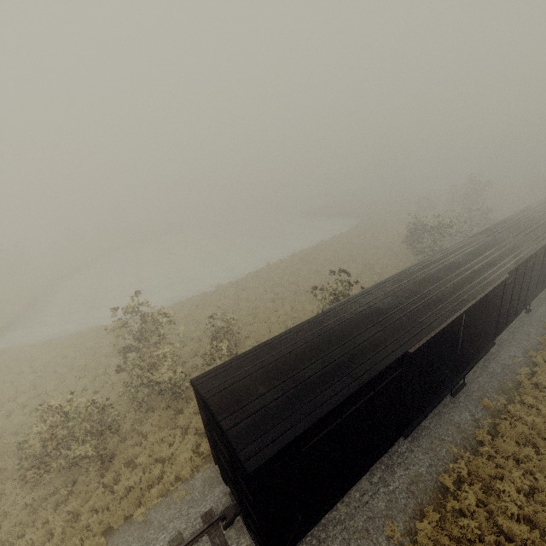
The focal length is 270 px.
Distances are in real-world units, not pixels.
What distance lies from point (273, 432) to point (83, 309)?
29.9m

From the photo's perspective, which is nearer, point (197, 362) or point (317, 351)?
point (317, 351)

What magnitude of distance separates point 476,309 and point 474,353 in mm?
2539

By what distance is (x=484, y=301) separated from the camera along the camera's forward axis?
11.1m

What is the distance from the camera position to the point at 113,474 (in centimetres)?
1091

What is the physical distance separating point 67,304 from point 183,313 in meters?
16.3

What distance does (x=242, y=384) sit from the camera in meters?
7.31

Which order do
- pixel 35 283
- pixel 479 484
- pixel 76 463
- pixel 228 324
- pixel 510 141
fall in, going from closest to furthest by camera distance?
pixel 479 484 → pixel 76 463 → pixel 228 324 → pixel 35 283 → pixel 510 141

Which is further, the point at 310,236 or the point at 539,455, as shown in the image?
the point at 310,236

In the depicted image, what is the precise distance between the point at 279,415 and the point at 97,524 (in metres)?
8.80

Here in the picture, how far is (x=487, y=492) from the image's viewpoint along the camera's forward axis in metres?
9.12

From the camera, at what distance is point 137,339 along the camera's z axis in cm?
1419

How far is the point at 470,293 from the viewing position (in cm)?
1059

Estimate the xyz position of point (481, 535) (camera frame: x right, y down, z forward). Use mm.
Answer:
(6274, 7890, 8211)

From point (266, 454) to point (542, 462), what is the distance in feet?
34.3

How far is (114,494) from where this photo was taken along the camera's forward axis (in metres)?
10.3

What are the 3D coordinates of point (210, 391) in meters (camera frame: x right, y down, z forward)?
(-1.67, 3.15, 7.29)

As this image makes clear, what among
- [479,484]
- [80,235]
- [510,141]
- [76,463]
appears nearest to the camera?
[479,484]

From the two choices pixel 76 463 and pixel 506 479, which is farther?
pixel 76 463

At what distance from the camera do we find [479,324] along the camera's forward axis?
11383 millimetres
